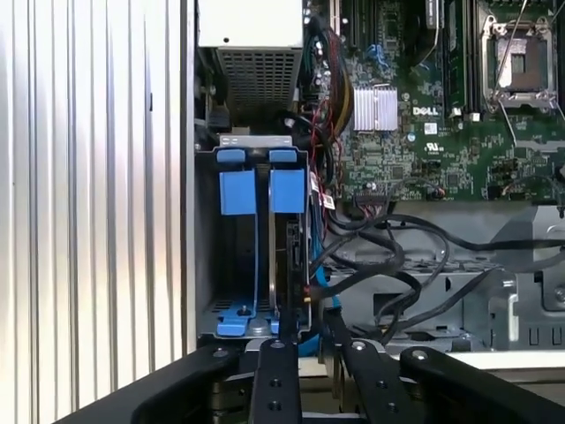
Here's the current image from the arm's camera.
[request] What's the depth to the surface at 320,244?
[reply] Approx. 0.281 meters
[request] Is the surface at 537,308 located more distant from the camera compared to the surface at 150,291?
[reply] No
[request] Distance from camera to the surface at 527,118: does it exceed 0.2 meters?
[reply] Yes
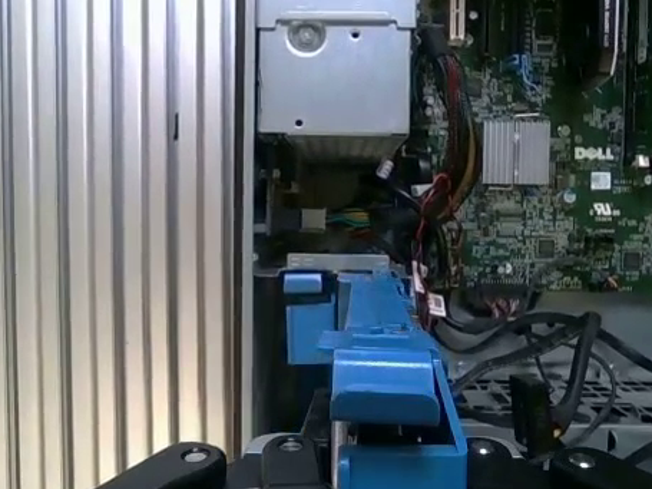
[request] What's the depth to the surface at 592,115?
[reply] Approx. 0.371 meters
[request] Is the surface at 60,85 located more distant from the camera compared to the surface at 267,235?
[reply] Yes
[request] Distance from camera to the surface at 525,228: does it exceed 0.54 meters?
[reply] No
